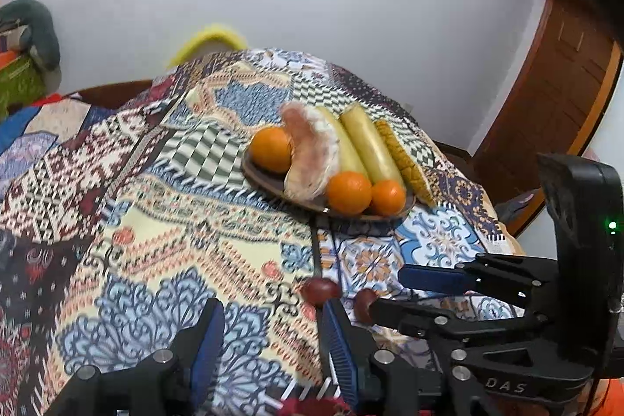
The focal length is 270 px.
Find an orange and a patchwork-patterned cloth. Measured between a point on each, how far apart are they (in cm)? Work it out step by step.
Orange: at (348, 191), depth ≈ 19.2 cm
Patchwork-patterned cloth: at (134, 220), depth ≈ 17.4 cm
Offset across the image ≈ 15.6 cm
Depth offset = 19.2 - 17.4 = 1.8 cm
Straight-line distance = sqrt(offset across the image^2 + depth offset^2) = sqrt(15.6^2 + 1.8^2) = 15.7 cm
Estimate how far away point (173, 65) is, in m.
1.085
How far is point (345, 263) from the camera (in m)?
0.206
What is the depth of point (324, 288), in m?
0.175
